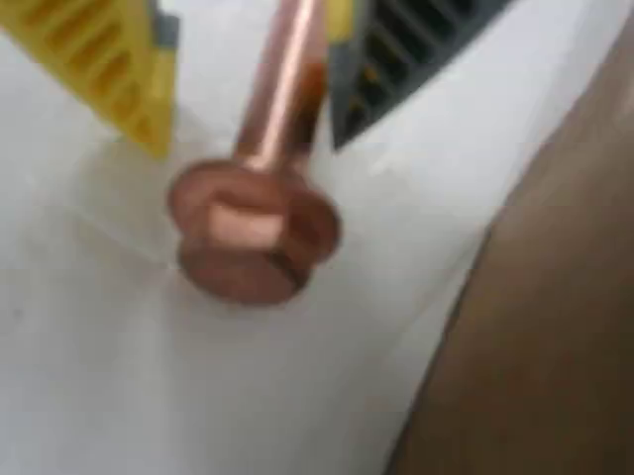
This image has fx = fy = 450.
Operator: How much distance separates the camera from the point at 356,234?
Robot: 11.6 centimetres
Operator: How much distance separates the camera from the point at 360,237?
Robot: 11.6 centimetres
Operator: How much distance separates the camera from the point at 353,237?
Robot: 11.7 centimetres
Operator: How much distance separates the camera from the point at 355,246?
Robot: 11.7 centimetres
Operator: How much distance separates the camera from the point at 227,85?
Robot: 11.2 centimetres
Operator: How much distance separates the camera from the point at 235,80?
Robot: 11.1 centimetres
